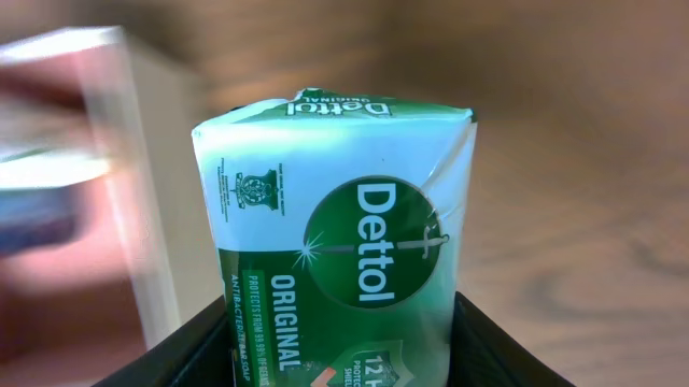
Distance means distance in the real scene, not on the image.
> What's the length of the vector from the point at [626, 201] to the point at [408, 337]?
Somewhere around 253 mm.
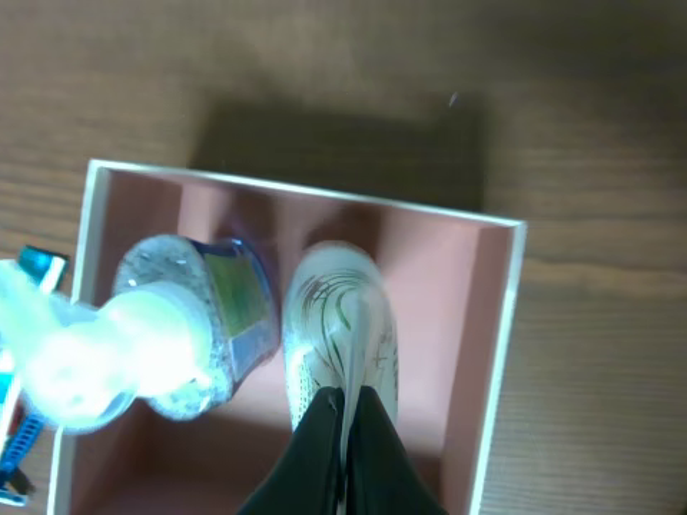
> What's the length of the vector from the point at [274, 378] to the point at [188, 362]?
Somewhere around 124 mm.
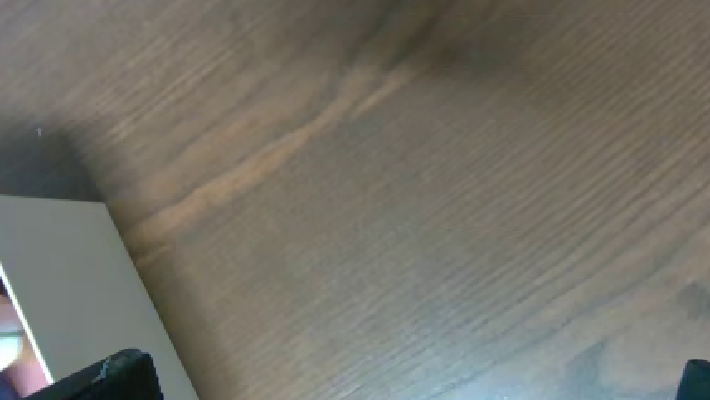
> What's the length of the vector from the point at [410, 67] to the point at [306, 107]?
Somewhere around 67 mm.
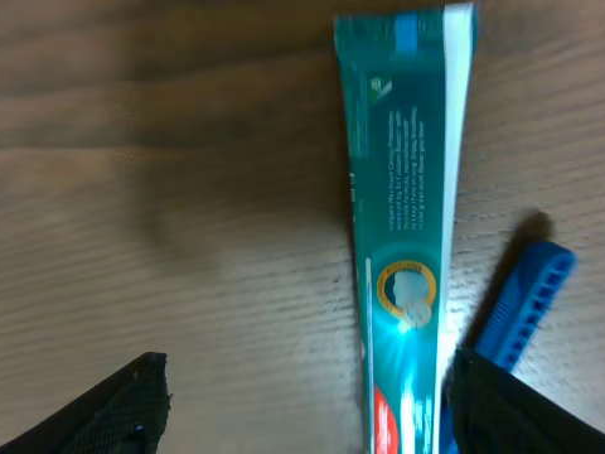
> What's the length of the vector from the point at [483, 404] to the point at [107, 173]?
Somewhere around 113 mm.
